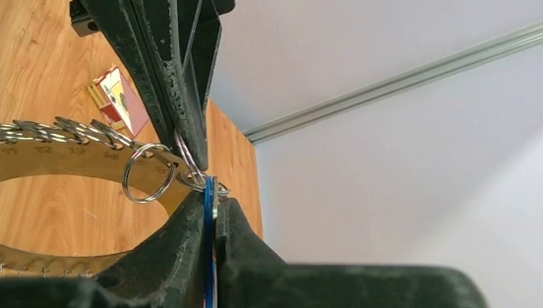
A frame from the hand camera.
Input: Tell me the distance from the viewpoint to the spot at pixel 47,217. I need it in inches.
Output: 15.9
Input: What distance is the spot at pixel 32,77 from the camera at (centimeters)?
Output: 44.3
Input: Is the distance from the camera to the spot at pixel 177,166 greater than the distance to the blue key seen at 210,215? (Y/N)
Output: Y.
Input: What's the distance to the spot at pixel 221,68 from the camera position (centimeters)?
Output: 90.0
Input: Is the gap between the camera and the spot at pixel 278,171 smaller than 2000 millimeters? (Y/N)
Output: Y.
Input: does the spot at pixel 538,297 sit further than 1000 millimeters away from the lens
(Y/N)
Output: N.
